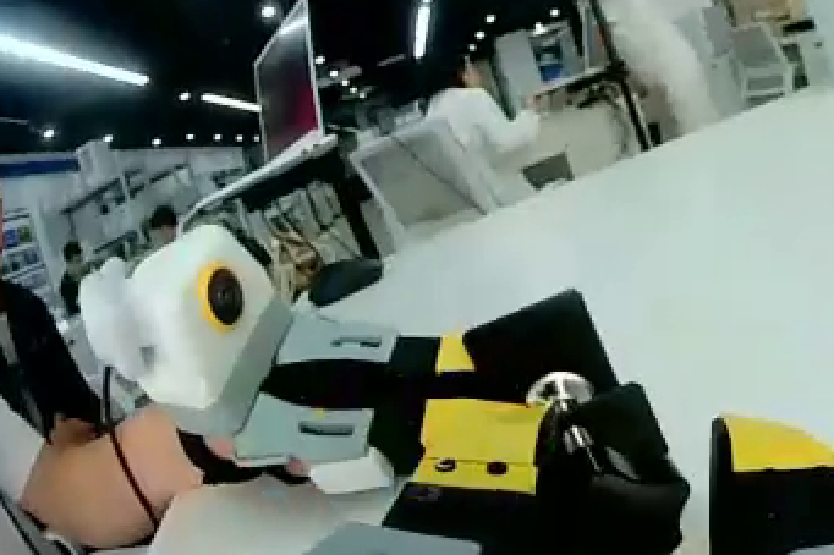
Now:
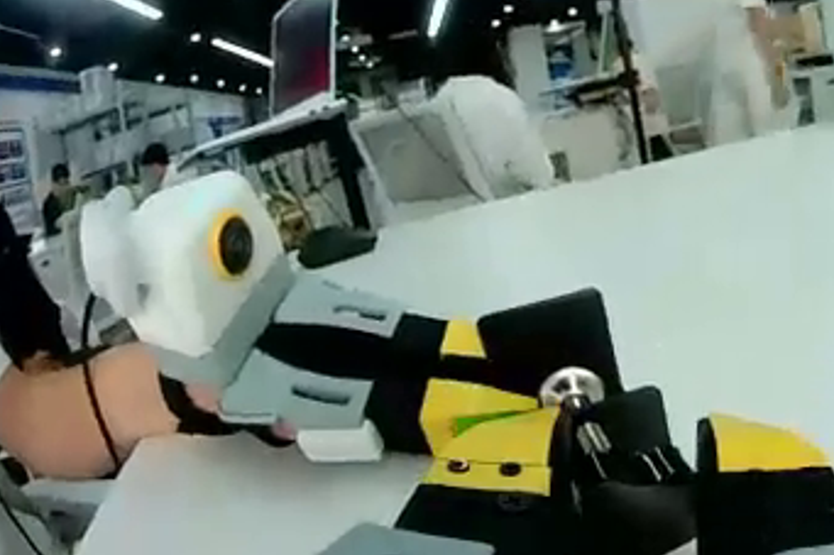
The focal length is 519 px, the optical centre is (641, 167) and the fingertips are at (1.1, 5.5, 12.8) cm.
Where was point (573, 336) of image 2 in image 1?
[556, 339]
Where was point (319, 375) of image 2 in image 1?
[323, 410]
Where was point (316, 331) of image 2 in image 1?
[317, 367]
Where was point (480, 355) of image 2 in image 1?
[470, 369]
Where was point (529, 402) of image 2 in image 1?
[518, 409]
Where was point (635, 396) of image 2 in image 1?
[619, 393]
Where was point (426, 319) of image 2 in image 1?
[421, 339]
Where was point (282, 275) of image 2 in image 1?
[279, 317]
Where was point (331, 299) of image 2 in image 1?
[328, 333]
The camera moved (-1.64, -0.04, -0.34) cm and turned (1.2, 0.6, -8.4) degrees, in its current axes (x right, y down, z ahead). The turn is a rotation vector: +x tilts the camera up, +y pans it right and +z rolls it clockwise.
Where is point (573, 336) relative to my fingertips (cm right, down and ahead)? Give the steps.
Same point in image 1: (556, 339)
Lens distortion: small
Corrected for the turn = (556, 339) rotated by (-1.2, -0.6, 8.4) degrees = (525, 337)
Disparity in x = 525 - 573 = -48 px
Pixels from centre = 525 - 641 = -116 px
Depth = (focal length × move right - pixels from centre × move ahead) / disparity = (519 × (-1.64) - (-116) × (-0.34)) / (-48) = (-851.16 - 39.44) / (-48) = -890.6 / (-48) = 18.6 cm
Right of the camera ≈ -2.5 cm
Down from the camera ≈ 6.3 cm
Offset = (right, down, depth) - fingertips = (-2.5, 6.3, 18.6) - (1.1, 5.5, 12.8) = (-3.6, 0.8, 5.8) cm
Between the fingers? no
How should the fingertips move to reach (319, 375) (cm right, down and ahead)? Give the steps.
Same point in image 1: (323, 410)
Lens distortion: too large to triangulate
Estimated depth ≈ 15.8 cm
Right of the camera ≈ -12.3 cm
Down from the camera ≈ 8.0 cm
Offset = (right, down, depth) - fingertips = (-12.3, 8.0, 15.8) - (1.1, 5.5, 12.8) = (-13.4, 2.5, 3.0) cm
Between the fingers? no
